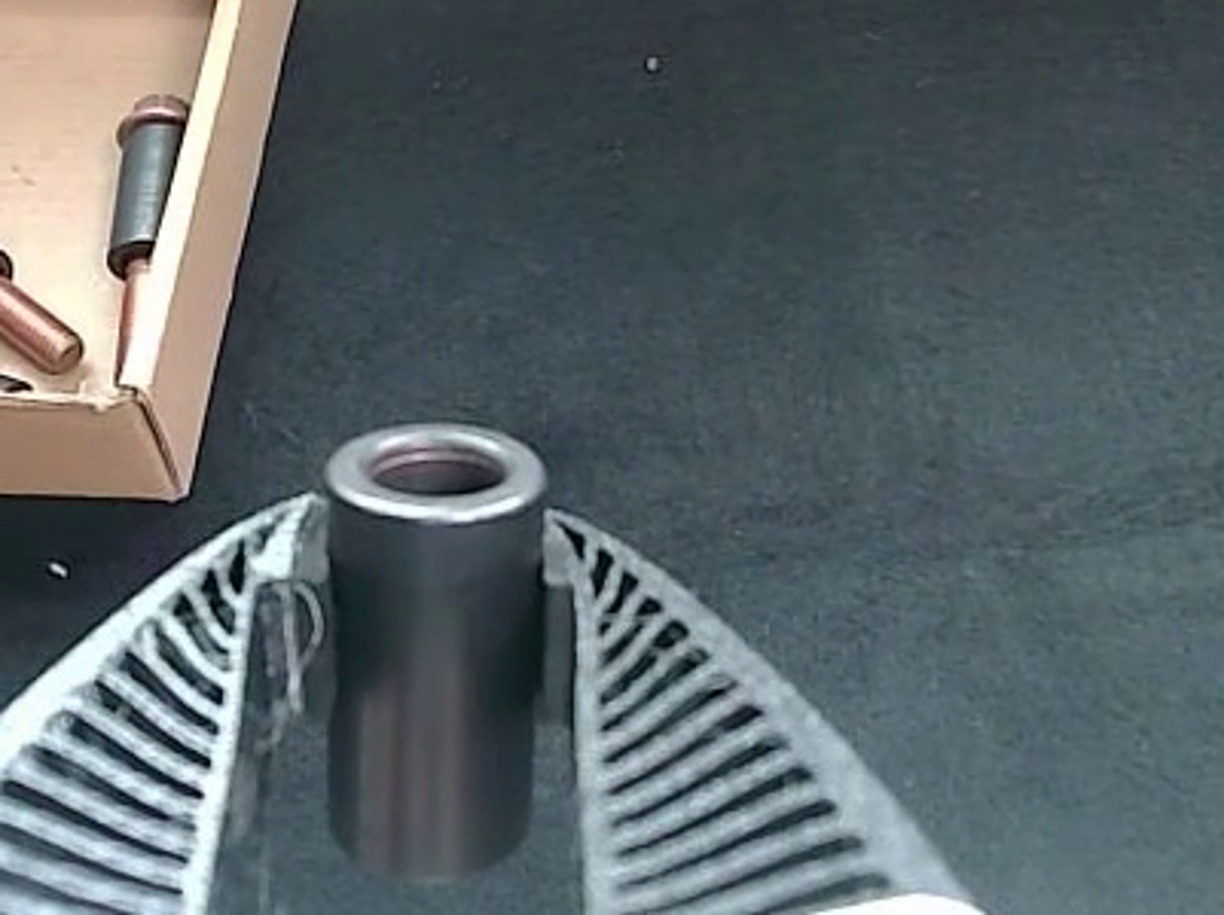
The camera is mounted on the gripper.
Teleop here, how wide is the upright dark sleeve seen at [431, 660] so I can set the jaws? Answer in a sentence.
To grasp the upright dark sleeve seen at [431, 660], the gripper must open about 0.019 m.
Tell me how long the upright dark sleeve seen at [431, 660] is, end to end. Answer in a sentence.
At its longest, the upright dark sleeve seen at [431, 660] measures roughly 0.041 m.
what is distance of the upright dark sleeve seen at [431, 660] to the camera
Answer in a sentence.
In camera coordinates, the upright dark sleeve seen at [431, 660] has a depth of 0.120 m.
